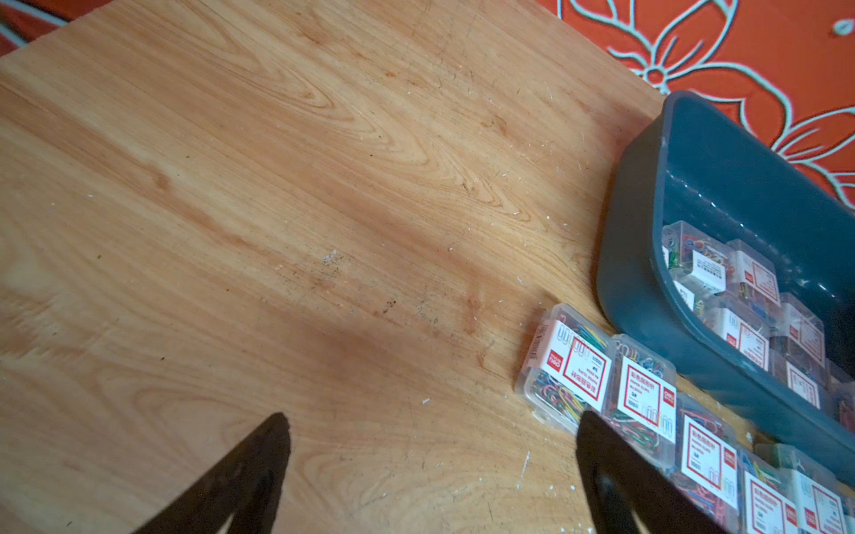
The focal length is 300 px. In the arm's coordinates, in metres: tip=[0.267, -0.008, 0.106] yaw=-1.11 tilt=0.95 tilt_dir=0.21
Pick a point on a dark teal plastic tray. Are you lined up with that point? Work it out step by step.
Dark teal plastic tray: pixel (699, 173)
Where the gripper would land if lowered vertically: (381, 418)
Gap right in the picture ≈ 0.331 m
Gap up in the picture ≈ 0.226 m
Picture right, in the arm's axes = (cos(yaw), sin(yaw)) = (cos(-1.11), sin(-1.11)) = (0.445, -0.896)
Picture up, in the arm's axes = (-sin(yaw), cos(yaw)) = (0.896, 0.445)
Move = gap right × picture right + gap up × picture up = 0.331 × (0.445, -0.896) + 0.226 × (0.896, 0.445) = (0.350, -0.196) m
New position = tip + move = (0.267, -0.008) + (0.350, -0.196) = (0.617, -0.204) m
Length of the move = √(0.350² + (-0.196)²) = 0.401 m
Lined up (within 0.02 m)? 0.401 ≥ 0.02, so no
